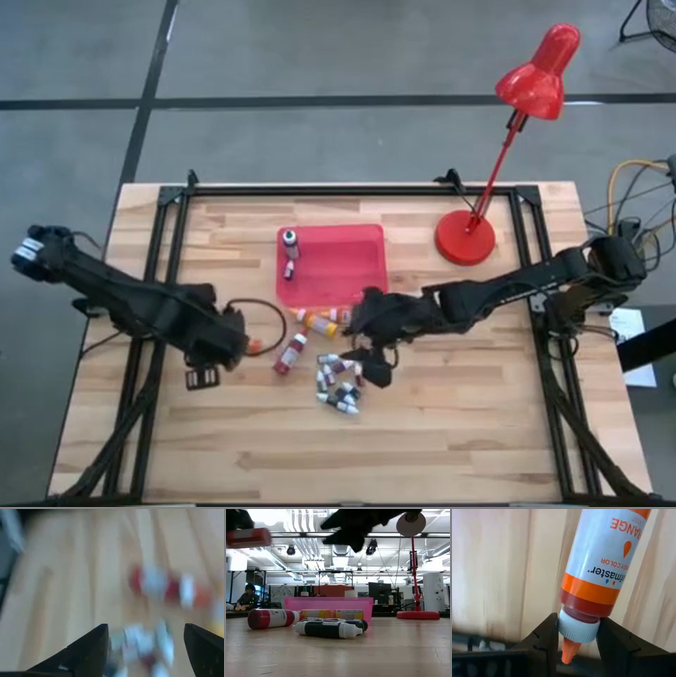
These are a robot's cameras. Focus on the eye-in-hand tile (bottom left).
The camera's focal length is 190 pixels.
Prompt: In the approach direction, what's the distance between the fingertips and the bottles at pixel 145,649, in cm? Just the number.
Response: 10.7

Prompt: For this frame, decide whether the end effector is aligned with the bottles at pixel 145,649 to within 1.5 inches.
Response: no

